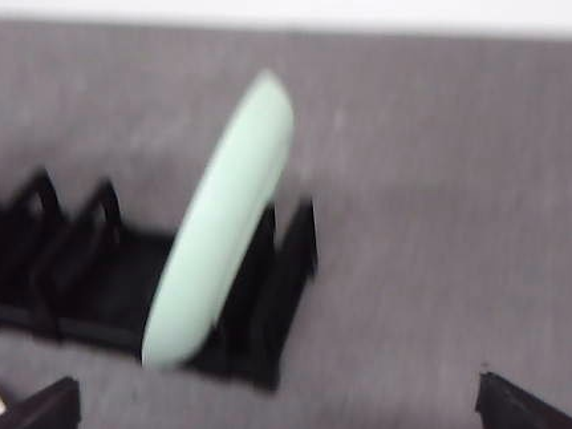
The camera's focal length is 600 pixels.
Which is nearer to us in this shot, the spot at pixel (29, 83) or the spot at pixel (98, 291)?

The spot at pixel (98, 291)

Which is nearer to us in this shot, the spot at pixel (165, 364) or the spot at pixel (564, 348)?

The spot at pixel (165, 364)

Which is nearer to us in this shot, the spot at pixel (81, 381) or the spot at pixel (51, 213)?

The spot at pixel (81, 381)

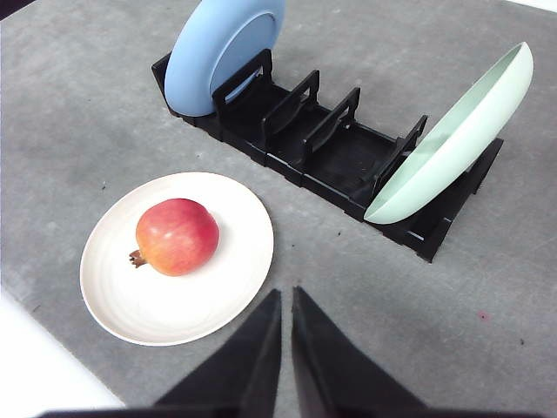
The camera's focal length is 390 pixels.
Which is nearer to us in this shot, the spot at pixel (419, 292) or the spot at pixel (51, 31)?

The spot at pixel (419, 292)

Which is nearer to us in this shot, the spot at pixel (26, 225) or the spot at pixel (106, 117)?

The spot at pixel (26, 225)

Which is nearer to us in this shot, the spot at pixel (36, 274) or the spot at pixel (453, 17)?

The spot at pixel (36, 274)

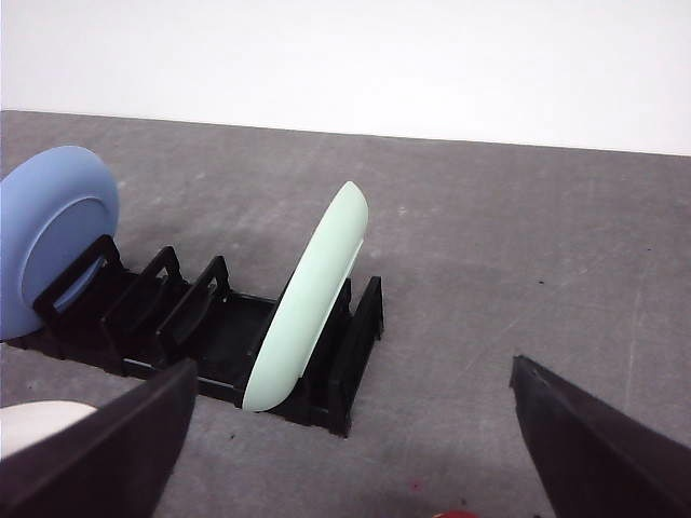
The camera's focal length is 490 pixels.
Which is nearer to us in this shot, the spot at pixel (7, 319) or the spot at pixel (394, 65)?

The spot at pixel (7, 319)

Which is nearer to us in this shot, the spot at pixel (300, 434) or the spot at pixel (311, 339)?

The spot at pixel (311, 339)

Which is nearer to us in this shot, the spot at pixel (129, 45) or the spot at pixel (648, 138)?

The spot at pixel (648, 138)

